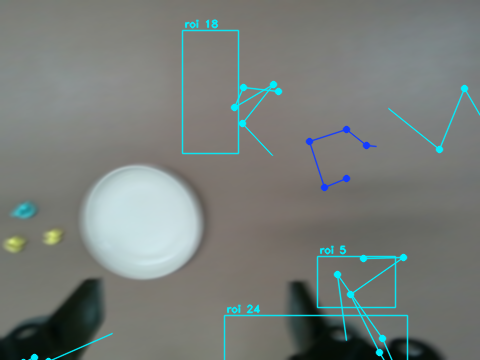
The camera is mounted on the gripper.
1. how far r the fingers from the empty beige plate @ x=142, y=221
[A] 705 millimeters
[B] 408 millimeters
[B]
